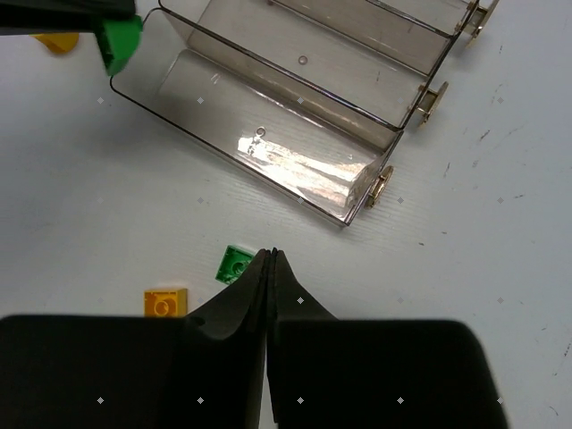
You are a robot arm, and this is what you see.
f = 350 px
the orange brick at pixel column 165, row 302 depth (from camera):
0.305 meters
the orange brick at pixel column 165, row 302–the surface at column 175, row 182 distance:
0.112 meters
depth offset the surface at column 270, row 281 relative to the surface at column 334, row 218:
-0.207 meters
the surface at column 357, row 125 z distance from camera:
0.313 meters
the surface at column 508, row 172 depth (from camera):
0.300 meters
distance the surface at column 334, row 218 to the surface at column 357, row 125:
0.086 meters
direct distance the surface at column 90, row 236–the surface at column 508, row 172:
0.390 meters
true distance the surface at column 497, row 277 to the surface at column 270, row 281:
0.265 meters
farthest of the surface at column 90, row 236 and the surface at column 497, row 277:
The surface at column 90, row 236
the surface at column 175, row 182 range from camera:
0.334 meters
